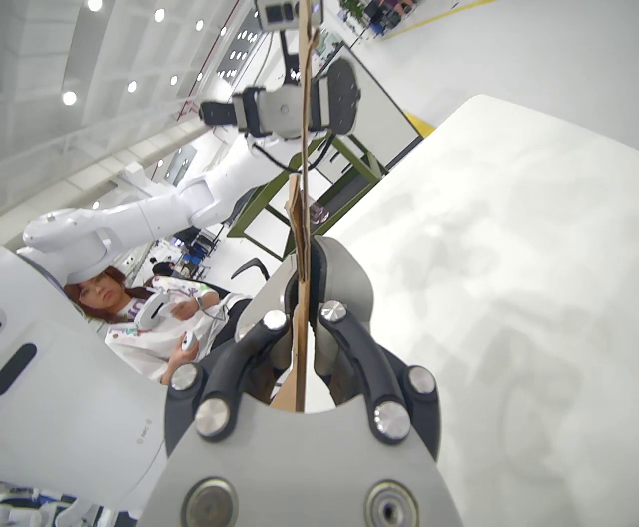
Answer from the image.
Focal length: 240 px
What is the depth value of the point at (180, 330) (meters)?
About 0.928 meters
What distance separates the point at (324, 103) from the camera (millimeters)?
About 225 millimeters
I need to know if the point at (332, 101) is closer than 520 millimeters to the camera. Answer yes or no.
Yes
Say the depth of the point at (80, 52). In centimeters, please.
About 327.4 centimeters
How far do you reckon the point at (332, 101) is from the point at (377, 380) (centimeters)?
About 23.2 centimeters
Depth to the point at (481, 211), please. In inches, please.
About 13.0 inches
